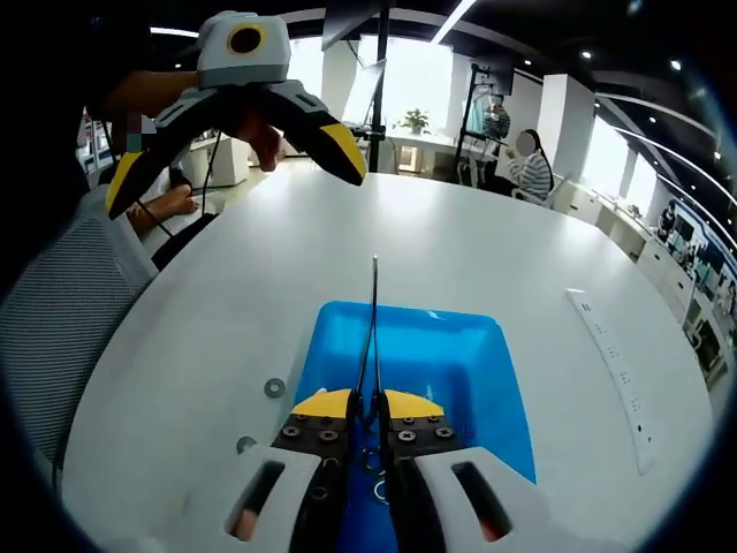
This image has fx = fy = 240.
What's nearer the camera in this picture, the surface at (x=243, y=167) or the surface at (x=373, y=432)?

surface at (x=373, y=432)

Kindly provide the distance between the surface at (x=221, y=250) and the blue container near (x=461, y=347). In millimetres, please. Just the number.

307

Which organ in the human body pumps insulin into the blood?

The pancreas

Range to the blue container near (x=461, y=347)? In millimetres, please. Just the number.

170

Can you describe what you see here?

My gripper's thin-tipped jaws are over a blue tray on a white table, with small metal rings nearby, another gripper at the upper left, and an office with people in the background.

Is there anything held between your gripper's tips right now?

Nothing that I can clearly see

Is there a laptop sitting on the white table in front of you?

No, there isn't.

